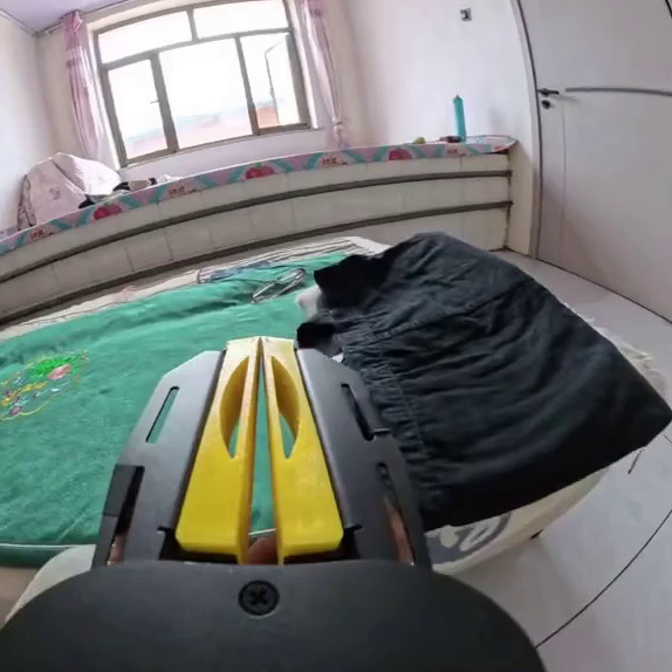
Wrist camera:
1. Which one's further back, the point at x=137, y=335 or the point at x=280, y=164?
the point at x=280, y=164
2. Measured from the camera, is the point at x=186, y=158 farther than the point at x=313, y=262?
yes
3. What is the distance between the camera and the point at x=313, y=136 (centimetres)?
328.8 centimetres
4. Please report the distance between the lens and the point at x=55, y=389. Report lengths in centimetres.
45.5 centimetres
